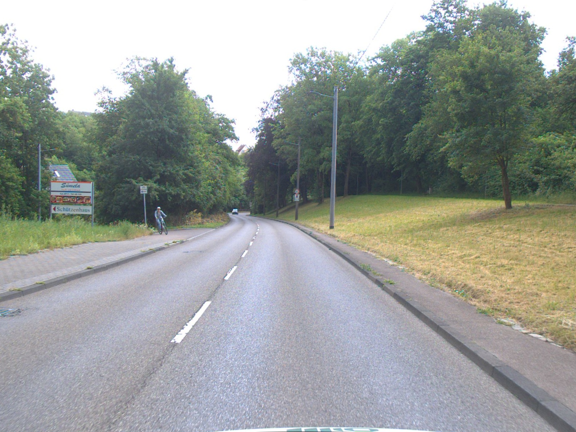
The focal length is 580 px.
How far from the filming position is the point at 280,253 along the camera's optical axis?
20.6 metres

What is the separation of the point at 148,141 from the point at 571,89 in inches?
1163

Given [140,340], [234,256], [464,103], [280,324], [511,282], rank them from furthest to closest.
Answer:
[464,103] → [234,256] → [511,282] → [280,324] → [140,340]

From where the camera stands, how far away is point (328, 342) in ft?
22.7

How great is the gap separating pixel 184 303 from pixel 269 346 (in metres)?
3.27

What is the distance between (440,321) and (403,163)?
6547 centimetres

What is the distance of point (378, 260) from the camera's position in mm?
16764

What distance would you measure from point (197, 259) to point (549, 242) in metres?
10.4

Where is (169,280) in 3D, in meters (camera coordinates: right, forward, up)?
(-2.57, 12.62, -1.33)

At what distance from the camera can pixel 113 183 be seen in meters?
48.8

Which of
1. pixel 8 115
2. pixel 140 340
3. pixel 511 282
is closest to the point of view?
pixel 140 340

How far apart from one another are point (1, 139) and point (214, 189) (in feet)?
65.7

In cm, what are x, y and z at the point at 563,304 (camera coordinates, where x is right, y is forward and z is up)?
(387, 805, -118)

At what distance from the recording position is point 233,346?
21.7 feet

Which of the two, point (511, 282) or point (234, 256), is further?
point (234, 256)

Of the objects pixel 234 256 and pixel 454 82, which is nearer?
pixel 234 256

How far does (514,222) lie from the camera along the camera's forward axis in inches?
892

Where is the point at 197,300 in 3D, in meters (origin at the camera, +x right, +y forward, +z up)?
(-1.52, 9.82, -1.36)

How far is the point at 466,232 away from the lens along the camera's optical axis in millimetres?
21698

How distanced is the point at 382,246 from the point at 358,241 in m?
4.49

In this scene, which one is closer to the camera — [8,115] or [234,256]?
[234,256]

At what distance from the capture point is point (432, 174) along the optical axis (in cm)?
7074

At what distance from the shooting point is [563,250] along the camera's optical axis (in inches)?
553
